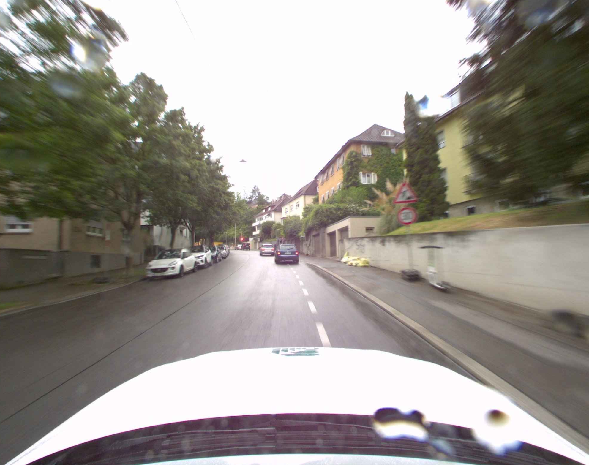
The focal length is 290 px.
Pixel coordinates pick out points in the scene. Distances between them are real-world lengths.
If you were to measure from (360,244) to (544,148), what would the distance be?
11.8 metres

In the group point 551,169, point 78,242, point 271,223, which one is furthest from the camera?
point 271,223

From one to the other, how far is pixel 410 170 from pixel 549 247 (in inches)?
618

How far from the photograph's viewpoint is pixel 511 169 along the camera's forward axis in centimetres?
631

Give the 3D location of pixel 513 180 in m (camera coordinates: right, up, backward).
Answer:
(4.61, 1.08, -6.16)

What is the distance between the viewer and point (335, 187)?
3986 centimetres

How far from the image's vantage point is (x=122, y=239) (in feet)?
71.0

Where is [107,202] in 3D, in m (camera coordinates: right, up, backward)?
(-8.54, 1.33, -13.09)

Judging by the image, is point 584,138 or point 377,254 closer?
point 584,138

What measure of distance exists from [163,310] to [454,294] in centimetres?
678

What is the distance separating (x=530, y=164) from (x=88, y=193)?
1424 cm

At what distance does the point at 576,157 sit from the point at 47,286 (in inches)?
681

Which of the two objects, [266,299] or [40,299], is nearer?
[266,299]

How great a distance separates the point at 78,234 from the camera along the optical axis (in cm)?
1616

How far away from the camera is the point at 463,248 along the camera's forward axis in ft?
24.2

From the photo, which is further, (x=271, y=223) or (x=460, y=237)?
(x=271, y=223)

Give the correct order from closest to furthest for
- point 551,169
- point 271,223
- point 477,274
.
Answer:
1. point 551,169
2. point 477,274
3. point 271,223

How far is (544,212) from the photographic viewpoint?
7586mm

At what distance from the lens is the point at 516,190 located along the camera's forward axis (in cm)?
607

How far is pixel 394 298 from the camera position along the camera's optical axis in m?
6.82

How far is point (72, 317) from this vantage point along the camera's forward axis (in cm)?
649

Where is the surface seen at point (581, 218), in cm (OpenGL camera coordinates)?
(469, 23, -478)

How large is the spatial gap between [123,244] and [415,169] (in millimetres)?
21445
